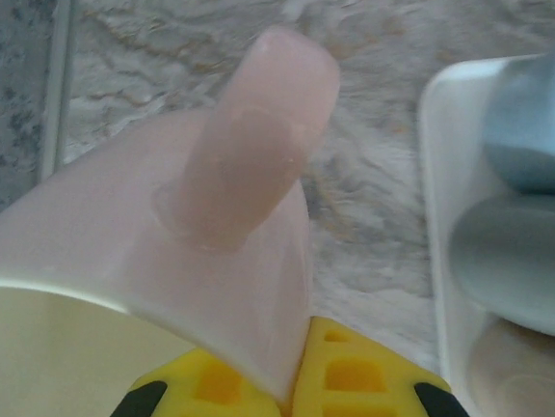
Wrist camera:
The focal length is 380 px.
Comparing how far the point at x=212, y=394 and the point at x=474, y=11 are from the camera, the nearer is the point at x=212, y=394.
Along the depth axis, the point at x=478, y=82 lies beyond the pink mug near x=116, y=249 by 19.8 cm.
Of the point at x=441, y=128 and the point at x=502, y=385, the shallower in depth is the point at x=502, y=385.
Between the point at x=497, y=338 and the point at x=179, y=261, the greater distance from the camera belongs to the point at x=497, y=338.
